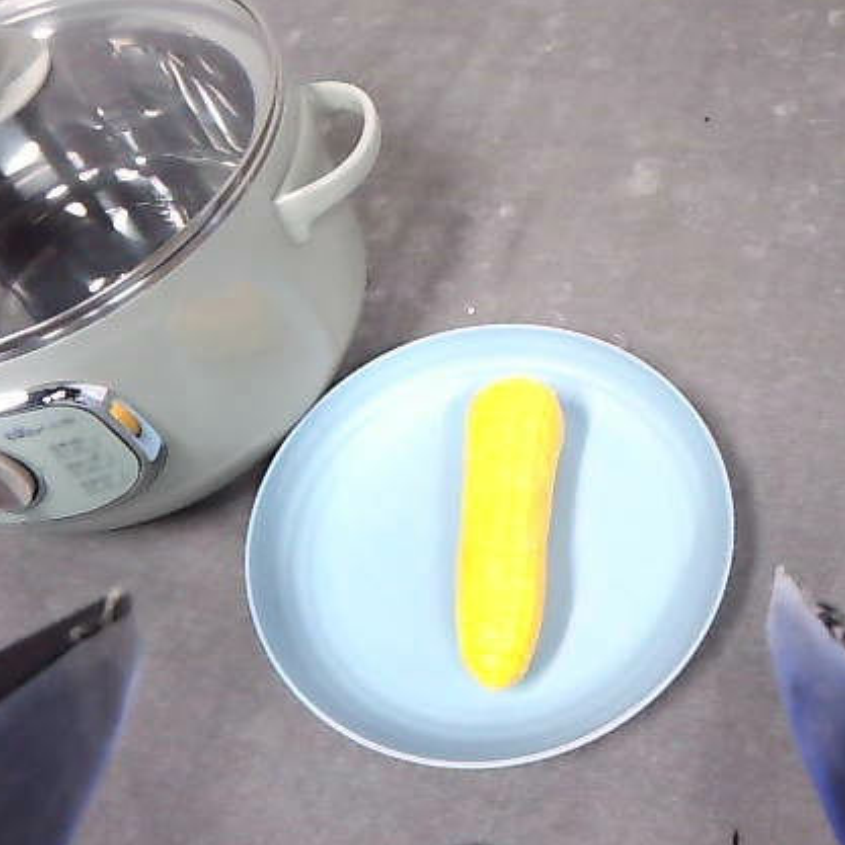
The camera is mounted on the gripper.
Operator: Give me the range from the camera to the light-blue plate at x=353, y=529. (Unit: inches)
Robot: Somewhere near 15.9 in.
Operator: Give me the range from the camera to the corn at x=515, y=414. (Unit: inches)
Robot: Somewhere near 14.8 in.
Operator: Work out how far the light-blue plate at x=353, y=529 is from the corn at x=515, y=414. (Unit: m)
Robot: Looks like 0.090 m.
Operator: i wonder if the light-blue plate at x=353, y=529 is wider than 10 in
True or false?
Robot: false
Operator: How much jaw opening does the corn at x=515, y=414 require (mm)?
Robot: It measures about 34 mm.
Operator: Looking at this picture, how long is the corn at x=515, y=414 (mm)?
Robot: That's around 128 mm.
